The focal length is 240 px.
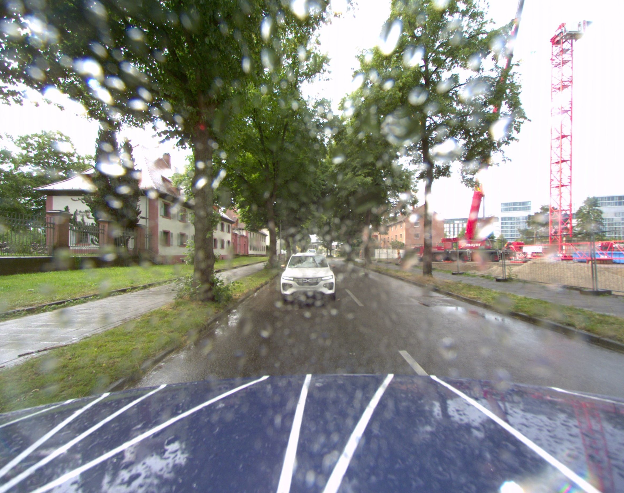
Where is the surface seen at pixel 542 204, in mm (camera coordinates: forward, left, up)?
(78218, -73114, 13305)

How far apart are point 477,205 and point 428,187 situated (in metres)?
36.1

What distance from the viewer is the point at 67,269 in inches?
581

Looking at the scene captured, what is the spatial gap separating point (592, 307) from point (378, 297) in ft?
18.3

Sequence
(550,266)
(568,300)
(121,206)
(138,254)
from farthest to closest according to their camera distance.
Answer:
(550,266), (138,254), (121,206), (568,300)

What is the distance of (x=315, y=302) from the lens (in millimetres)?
7687

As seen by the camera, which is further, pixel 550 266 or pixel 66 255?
pixel 550 266

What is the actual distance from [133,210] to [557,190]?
66.9 m

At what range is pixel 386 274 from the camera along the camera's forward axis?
1629cm

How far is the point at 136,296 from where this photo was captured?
8.02 meters

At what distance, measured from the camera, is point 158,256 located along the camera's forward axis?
23.6m

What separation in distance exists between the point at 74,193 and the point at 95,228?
7.52 m

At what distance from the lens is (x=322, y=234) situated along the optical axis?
77612 millimetres

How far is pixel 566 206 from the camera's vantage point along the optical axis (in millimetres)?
45556

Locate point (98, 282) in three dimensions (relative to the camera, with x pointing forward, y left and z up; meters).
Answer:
(9.71, 8.70, -1.46)

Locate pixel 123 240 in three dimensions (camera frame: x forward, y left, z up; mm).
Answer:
(20729, 16292, 499)

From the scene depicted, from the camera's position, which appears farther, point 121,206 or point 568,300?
point 121,206

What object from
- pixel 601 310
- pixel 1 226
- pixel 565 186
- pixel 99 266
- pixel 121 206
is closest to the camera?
pixel 601 310

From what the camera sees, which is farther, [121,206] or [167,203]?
[167,203]

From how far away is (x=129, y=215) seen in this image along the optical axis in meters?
19.8

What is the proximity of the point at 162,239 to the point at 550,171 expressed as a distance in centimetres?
6568

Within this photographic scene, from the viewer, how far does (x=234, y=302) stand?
730 centimetres

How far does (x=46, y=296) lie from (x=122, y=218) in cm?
1556
